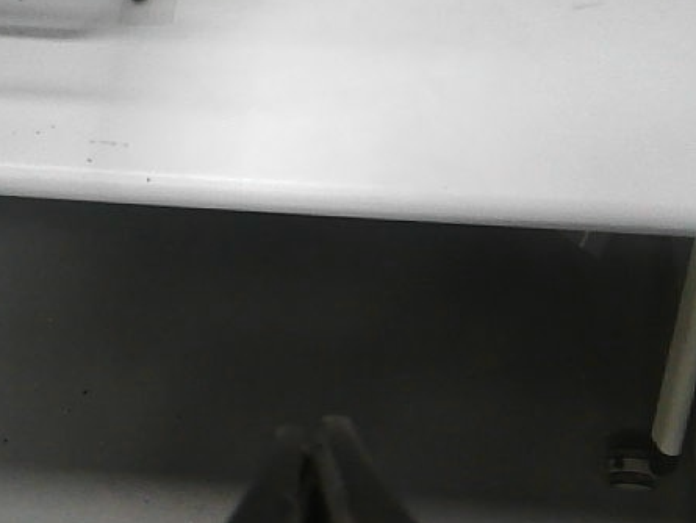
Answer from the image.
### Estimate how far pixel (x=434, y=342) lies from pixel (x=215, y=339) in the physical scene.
323 mm.

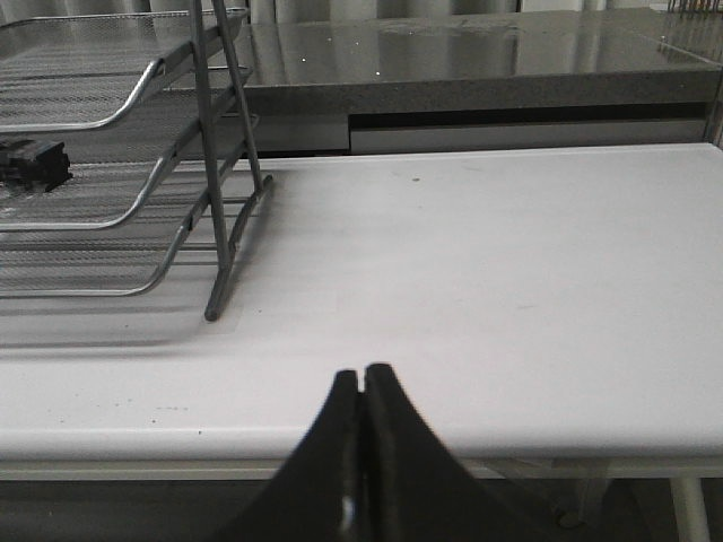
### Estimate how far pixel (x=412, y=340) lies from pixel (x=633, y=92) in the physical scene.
482 mm.

